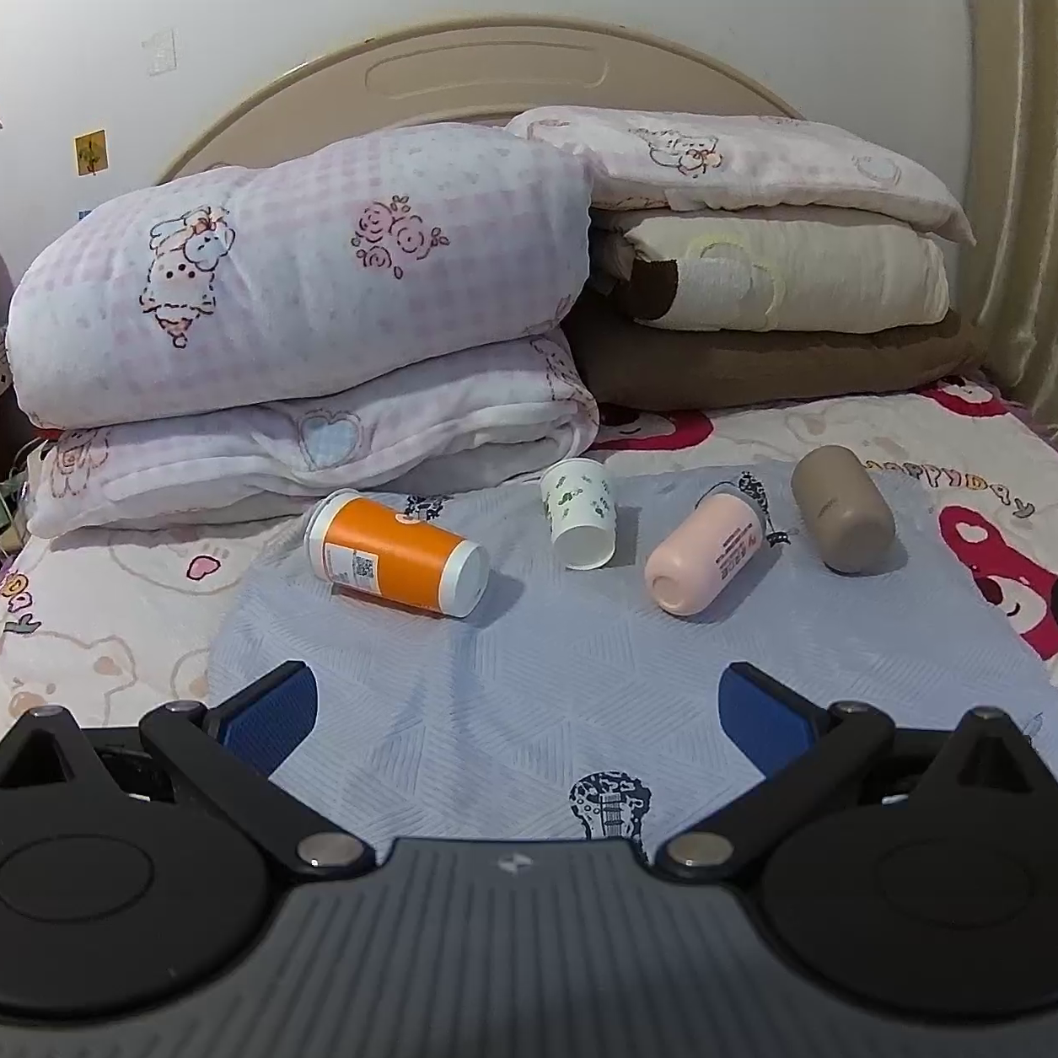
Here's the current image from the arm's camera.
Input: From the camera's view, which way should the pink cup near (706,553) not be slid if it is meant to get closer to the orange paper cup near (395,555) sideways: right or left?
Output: right
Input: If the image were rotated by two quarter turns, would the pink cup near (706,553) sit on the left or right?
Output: left
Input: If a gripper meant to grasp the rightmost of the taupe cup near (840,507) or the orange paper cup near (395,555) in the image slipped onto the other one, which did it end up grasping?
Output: the orange paper cup
